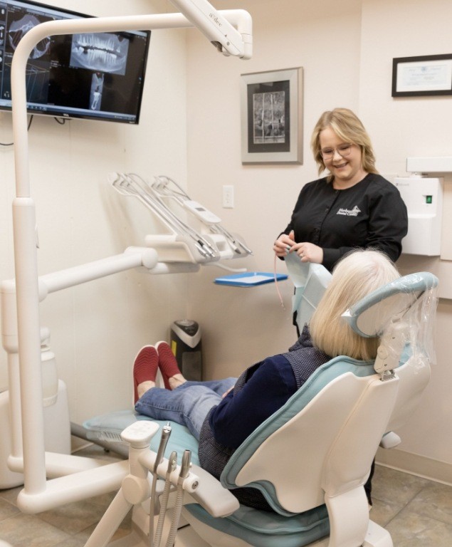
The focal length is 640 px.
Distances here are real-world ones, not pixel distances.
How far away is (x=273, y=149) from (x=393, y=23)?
0.80 m

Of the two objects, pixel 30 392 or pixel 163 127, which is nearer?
pixel 30 392

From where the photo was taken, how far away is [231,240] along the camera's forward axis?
10.2 feet

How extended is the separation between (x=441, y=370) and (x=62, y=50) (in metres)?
2.04

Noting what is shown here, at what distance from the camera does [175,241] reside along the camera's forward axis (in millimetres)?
2873

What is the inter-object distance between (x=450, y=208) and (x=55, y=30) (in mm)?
1689

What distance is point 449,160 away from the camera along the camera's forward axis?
2.49 metres

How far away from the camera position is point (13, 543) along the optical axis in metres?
2.29

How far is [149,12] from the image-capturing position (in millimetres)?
3246

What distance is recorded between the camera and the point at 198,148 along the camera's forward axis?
347cm

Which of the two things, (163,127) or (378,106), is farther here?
(163,127)

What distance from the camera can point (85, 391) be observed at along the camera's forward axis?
3.09 metres

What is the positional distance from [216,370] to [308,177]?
1175mm

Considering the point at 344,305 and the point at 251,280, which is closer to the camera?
the point at 344,305

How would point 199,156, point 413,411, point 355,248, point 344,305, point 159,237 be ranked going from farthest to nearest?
point 199,156
point 159,237
point 355,248
point 413,411
point 344,305

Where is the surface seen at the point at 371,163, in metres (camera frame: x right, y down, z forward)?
(0.58, -0.44, 2.56)

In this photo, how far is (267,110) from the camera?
314cm

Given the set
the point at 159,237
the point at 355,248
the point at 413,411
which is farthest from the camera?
the point at 159,237

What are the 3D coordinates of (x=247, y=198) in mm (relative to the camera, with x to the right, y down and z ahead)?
(110, -387, 3311)

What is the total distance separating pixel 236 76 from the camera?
10.7 ft

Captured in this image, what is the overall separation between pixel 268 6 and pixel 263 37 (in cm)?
14

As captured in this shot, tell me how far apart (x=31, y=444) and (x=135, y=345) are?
1548mm

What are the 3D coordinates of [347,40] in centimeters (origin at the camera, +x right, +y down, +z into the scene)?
(54, -104, 286)
